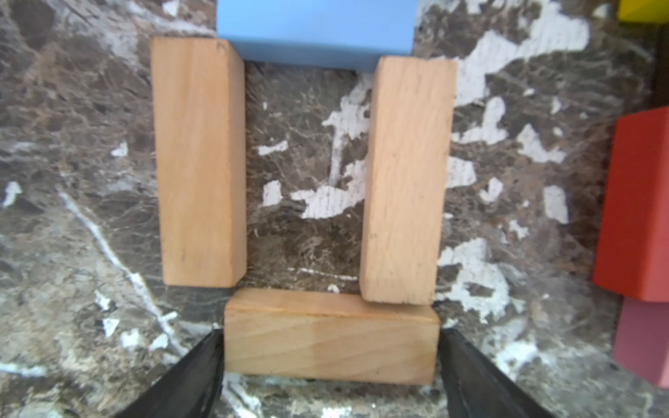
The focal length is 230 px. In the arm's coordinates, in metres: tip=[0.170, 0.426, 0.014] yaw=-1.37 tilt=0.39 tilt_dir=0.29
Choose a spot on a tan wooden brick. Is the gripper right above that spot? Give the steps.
Tan wooden brick: at (330, 347)
Where the gripper would land: (333, 343)
Gap right in the image: about -0.001 m
Gap up in the image: about 0.005 m
Image right, in the arm's axes = (cos(yaw), sin(yaw)) = (cos(-1.37), sin(-1.37)) = (0.199, -0.980)
Image up, in the arm's axes = (-sin(yaw), cos(yaw)) = (0.980, 0.199)
Move = gap right * image right + gap up * image up = -0.001 * (0.199, -0.980) + 0.005 * (0.980, 0.199) = (0.005, 0.002) m
New position = tip + move = (0.170, 0.426) + (0.005, 0.002) = (0.175, 0.428) m
Distance to move = sqrt(0.005^2 + 0.002^2) = 0.005 m
Lined up (within 0.02 m)? 0.005 < 0.02, so yes
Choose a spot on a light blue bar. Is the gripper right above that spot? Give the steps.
Light blue bar: at (314, 29)
Where the gripper would land: (333, 343)
Gap right in the image: about -0.005 m
Gap up in the image: about 0.104 m
Image right, in the arm's axes = (cos(yaw), sin(yaw)) = (cos(-1.37), sin(-1.37)) = (0.199, -0.980)
Image up, in the arm's axes = (-sin(yaw), cos(yaw)) = (0.980, 0.199)
Move = gap right * image right + gap up * image up = -0.005 * (0.199, -0.980) + 0.104 * (0.980, 0.199) = (0.101, 0.026) m
New position = tip + move = (0.170, 0.426) + (0.101, 0.026) = (0.271, 0.452) m
Distance to move = sqrt(0.101^2 + 0.026^2) = 0.104 m
Lined up (within 0.02 m)? 0.104 >= 0.02, so no
